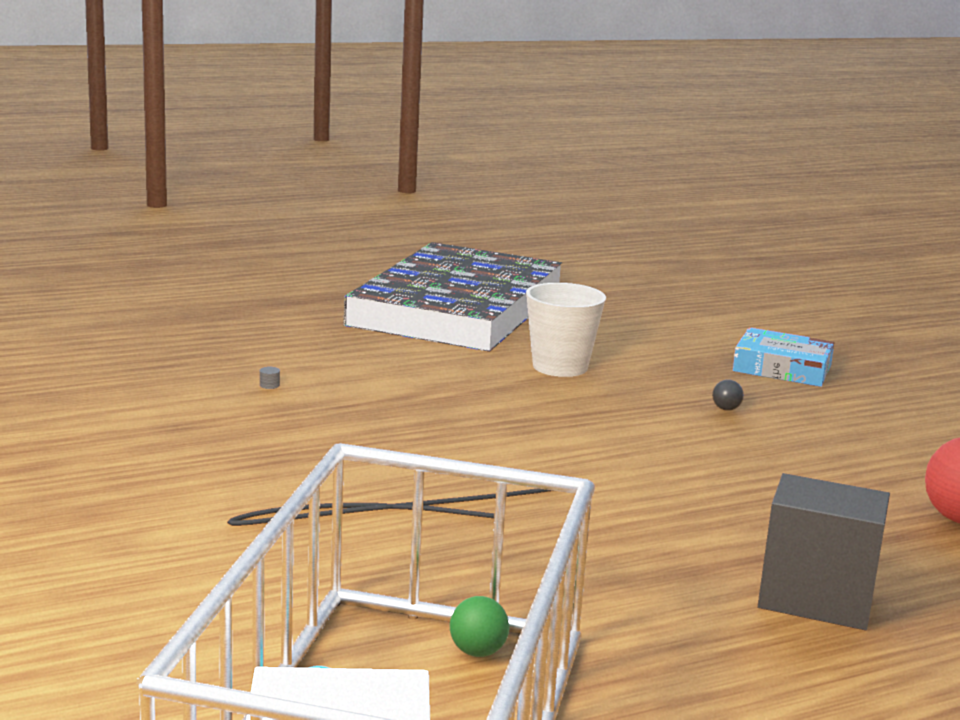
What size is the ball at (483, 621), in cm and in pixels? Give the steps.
True size ≈ 3.9 cm
Endpoints: (458, 647), (500, 605)
Apparent size = sqrt((500 - 458)^2 + (647 - 605)^2) = 59 px
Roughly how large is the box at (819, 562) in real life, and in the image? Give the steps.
True size ≈ 9.8 cm
Endpoints: (810, 618), (833, 482)
Apparent size = sqrt((833 - 810)^2 + (618 - 482)^2) = 138 px
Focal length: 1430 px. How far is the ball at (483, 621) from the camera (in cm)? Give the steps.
Depth = focal length * true size / apparent size = 1430 * 3.9 / 59 = 94.5 cm
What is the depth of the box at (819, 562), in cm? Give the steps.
Depth = focal length * true size / apparent size = 1430 * 9.8 / 138 = 101.6 cm
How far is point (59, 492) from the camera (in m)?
1.146
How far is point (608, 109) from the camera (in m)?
2.928
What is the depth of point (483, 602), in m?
0.940
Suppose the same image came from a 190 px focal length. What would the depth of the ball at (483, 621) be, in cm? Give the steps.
Depth = focal length * true size / apparent size = 190 * 3.9 / 59 = 12.6 cm
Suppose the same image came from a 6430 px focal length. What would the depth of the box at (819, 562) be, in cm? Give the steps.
Depth = focal length * true size / apparent size = 6430 * 9.8 / 138 = 456.6 cm
